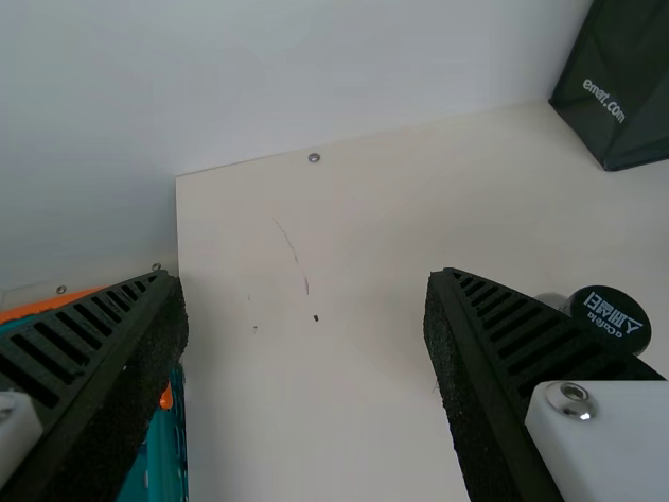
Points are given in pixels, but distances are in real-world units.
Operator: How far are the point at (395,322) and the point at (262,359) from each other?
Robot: ~0.127m.
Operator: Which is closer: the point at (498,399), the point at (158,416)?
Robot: The point at (498,399).
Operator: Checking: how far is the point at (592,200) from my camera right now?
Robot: ~0.444m.
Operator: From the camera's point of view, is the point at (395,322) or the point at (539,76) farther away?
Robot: The point at (539,76).
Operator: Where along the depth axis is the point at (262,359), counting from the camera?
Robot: ~0.375m.
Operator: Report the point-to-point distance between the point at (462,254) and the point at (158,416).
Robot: ~0.306m.
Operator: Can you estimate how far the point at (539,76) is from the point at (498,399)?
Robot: ~0.532m.
